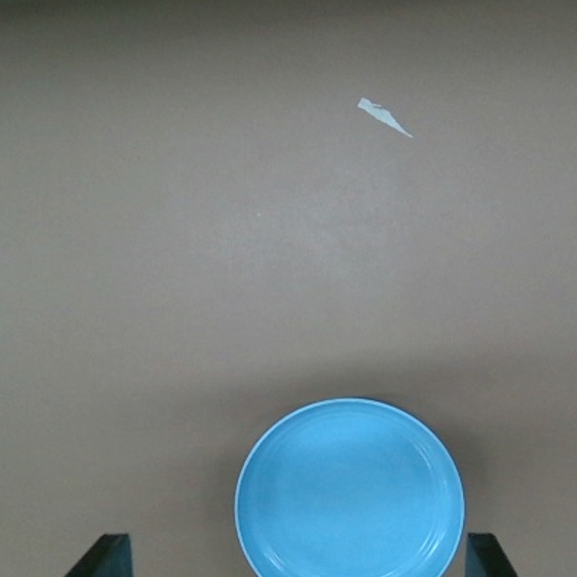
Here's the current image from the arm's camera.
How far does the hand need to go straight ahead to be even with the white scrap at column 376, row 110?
33.7 cm
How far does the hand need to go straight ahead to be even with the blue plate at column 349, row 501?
33.1 cm
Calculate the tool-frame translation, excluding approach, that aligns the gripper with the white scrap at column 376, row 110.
Right 4.4 cm, up 22.2 cm
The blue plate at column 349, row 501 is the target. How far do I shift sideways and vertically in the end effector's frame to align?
Right 2.2 cm, down 11.8 cm
